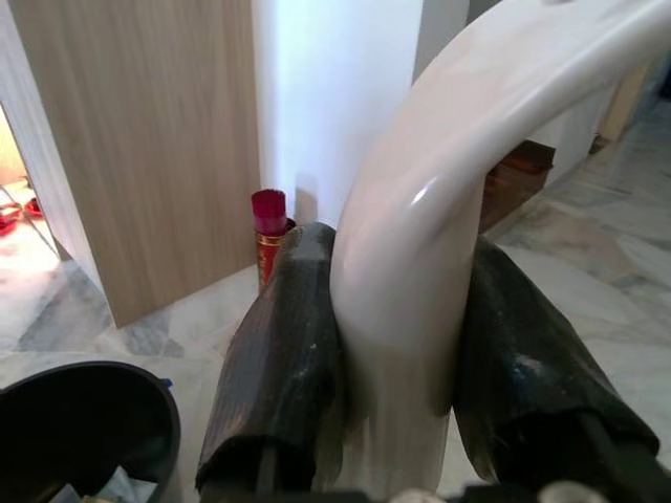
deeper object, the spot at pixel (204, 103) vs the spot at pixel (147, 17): the spot at pixel (204, 103)
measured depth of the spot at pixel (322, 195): 100 centimeters
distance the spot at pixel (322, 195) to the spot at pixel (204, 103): 34 centimeters
